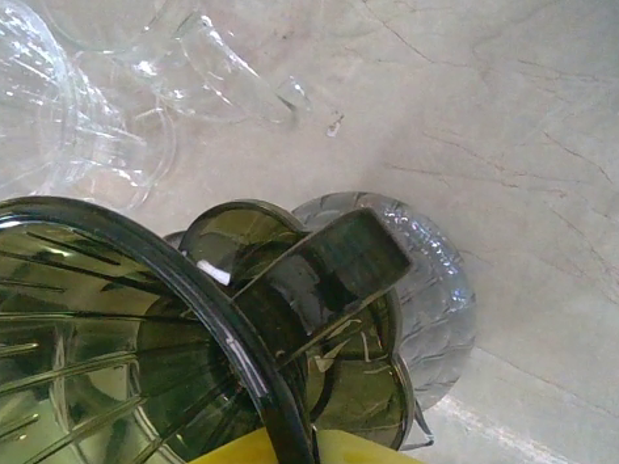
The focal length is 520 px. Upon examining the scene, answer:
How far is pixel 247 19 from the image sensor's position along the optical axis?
27.6cm

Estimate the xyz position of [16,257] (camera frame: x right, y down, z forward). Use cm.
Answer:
(-6.6, 0.6, 11.3)

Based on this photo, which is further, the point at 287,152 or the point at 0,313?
the point at 287,152

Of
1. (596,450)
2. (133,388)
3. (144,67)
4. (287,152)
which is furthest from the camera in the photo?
(144,67)

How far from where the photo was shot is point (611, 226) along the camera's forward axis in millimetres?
215

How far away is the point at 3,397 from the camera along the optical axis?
0.413 feet

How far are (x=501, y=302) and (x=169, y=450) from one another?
15.9cm

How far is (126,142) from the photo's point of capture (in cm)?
31.1

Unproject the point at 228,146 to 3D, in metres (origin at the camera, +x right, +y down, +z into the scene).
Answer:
(-0.044, -0.047, 0.285)

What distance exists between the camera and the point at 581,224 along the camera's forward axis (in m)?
0.22

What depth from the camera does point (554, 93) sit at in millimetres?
221

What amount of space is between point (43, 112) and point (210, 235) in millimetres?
260

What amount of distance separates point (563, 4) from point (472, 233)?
0.10 meters

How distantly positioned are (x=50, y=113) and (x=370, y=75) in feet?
0.70

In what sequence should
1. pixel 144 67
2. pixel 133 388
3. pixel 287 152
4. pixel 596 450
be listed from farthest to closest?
pixel 144 67, pixel 287 152, pixel 596 450, pixel 133 388

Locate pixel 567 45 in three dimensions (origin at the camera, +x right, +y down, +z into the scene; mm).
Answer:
(106, -77, 218)

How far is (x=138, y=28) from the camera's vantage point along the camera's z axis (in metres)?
0.30

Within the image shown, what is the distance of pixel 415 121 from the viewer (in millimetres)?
244

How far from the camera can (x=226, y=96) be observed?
283mm

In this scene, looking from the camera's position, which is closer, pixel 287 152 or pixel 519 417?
pixel 519 417

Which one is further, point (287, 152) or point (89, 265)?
point (287, 152)

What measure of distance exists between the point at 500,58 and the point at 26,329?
21.0 centimetres

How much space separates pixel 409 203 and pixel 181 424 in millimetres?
150
